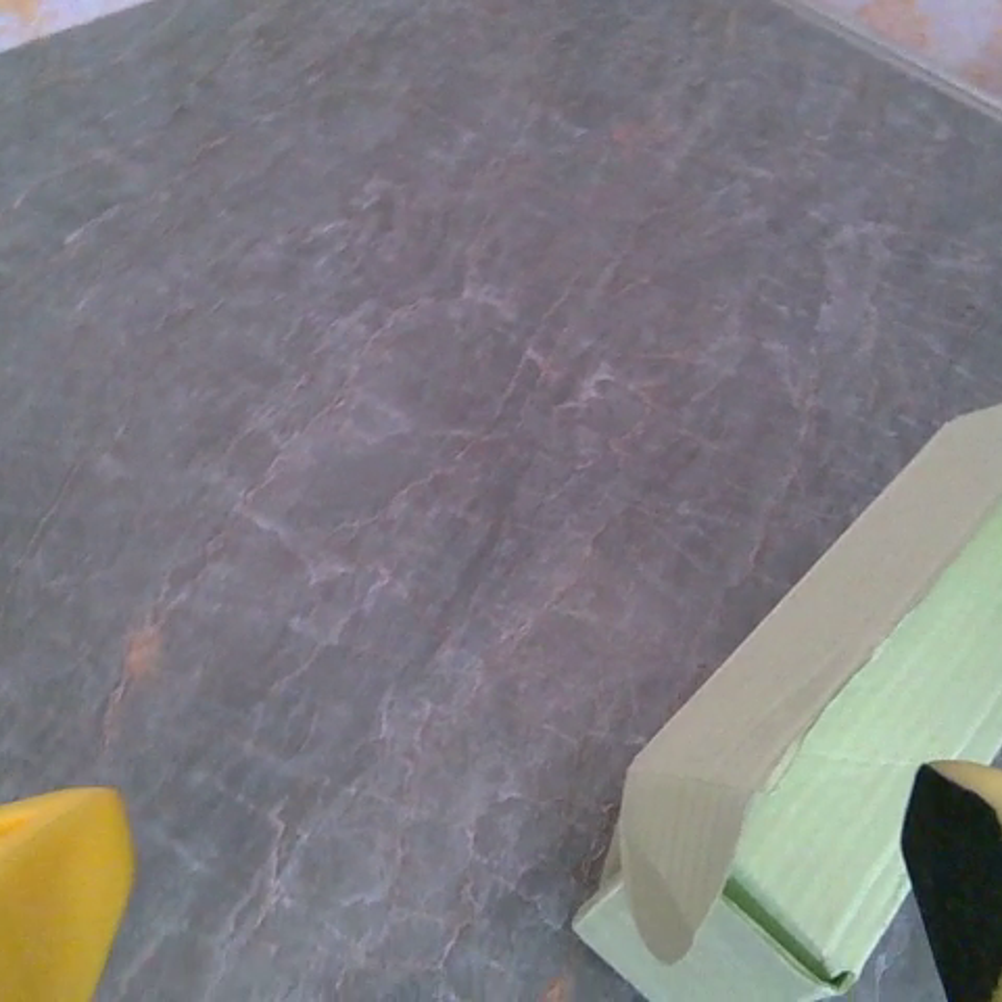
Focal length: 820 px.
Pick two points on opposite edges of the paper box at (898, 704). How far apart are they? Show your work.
Physical size ~ 5.7 cm
Edges: (764, 620), (987, 760)
Size in the image = sqrt((987 - 764)**2 + (760 - 620)**2) = 263 px
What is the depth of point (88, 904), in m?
0.087
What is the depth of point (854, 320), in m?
0.394
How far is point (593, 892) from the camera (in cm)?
24.8
